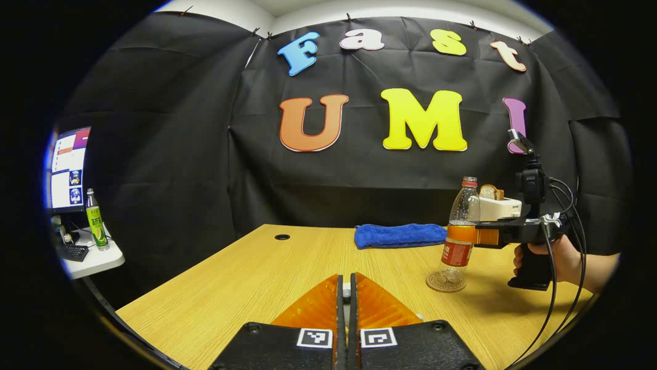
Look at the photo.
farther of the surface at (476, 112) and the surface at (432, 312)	surface at (476, 112)
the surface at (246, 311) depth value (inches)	9.1
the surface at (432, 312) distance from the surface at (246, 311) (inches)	11.8
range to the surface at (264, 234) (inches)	25.6
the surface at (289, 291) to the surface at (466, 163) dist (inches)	29.6
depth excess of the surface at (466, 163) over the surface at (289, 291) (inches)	12.1
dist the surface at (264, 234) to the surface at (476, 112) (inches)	39.2
